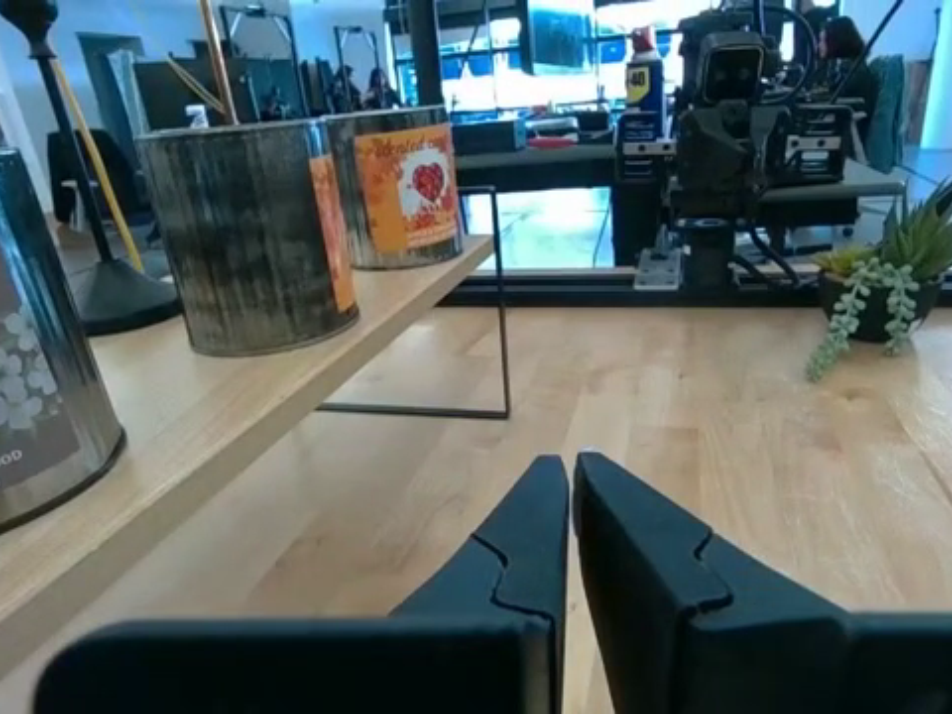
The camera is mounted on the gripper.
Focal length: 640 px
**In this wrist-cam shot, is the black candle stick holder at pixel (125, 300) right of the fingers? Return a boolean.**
false

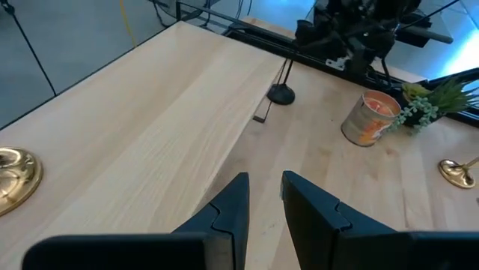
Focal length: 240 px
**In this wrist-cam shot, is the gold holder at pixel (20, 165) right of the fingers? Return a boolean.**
false

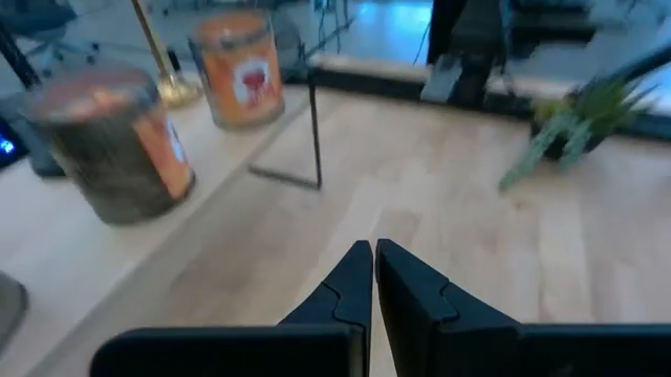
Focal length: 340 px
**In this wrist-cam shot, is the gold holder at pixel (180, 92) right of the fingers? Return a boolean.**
false

